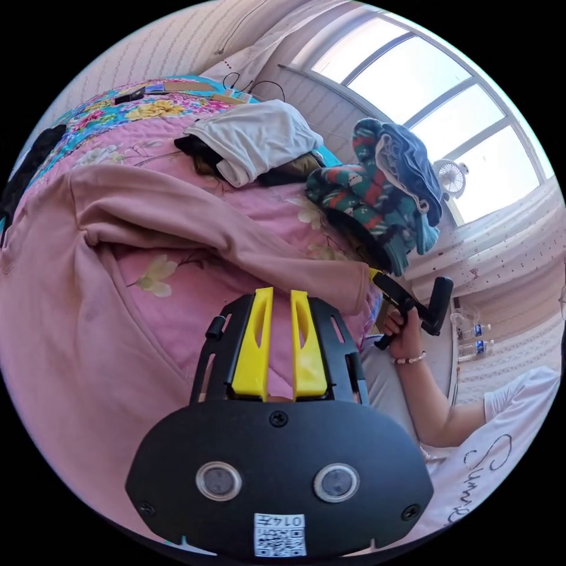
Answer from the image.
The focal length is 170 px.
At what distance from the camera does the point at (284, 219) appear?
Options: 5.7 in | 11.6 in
11.6 in
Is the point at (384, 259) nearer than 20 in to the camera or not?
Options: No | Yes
Yes
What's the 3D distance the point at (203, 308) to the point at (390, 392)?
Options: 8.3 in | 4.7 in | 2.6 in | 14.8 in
14.8 in
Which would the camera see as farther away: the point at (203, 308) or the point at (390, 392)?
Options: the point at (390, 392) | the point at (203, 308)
the point at (390, 392)
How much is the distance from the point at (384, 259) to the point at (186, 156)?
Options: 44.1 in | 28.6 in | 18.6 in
18.6 in
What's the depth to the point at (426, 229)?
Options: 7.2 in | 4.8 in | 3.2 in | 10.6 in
10.6 in
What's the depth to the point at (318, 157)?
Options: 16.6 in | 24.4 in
16.6 in
